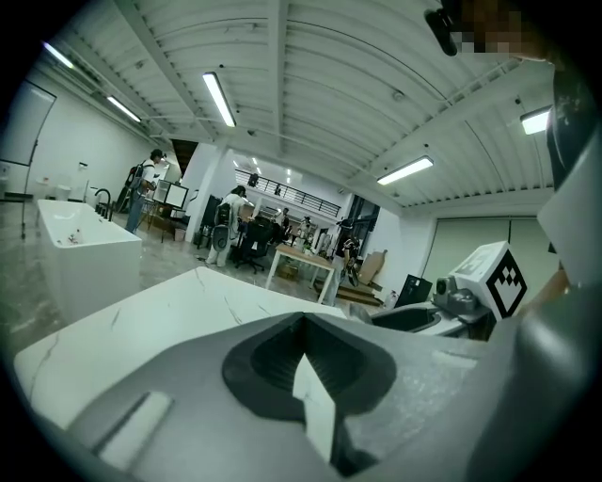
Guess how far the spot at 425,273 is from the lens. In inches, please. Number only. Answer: 104
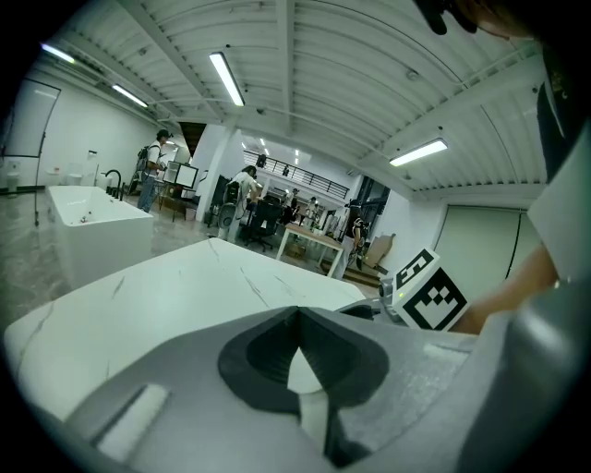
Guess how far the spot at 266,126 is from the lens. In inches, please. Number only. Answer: 108
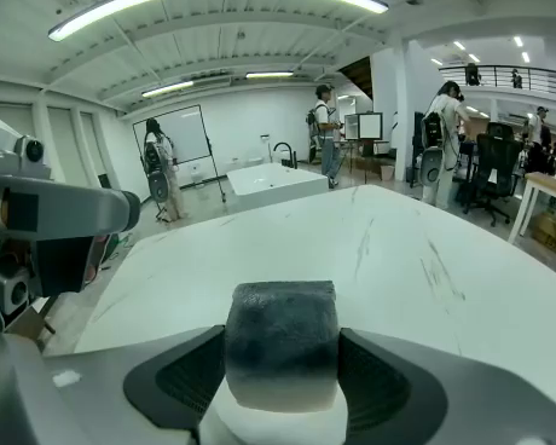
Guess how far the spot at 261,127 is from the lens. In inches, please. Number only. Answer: 198
